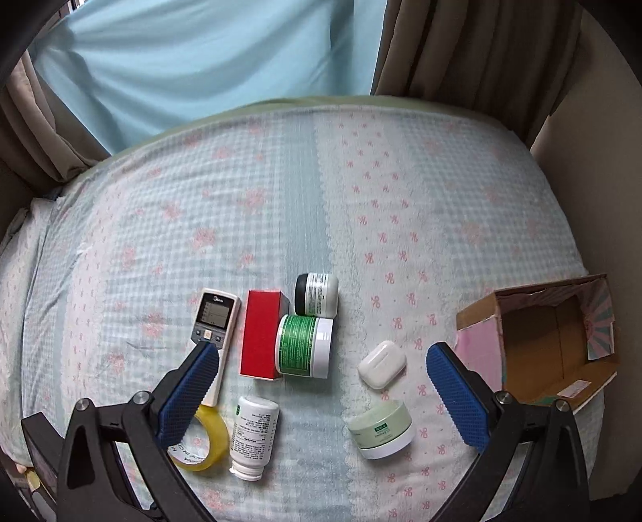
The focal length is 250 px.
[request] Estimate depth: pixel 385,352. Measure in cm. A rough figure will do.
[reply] 28cm.
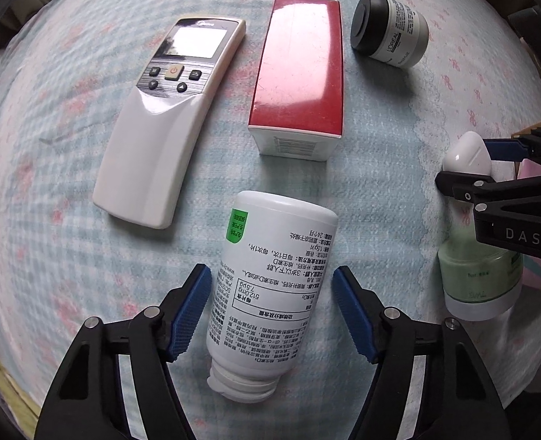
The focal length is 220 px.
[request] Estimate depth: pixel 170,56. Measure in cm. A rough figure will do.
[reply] 11cm.
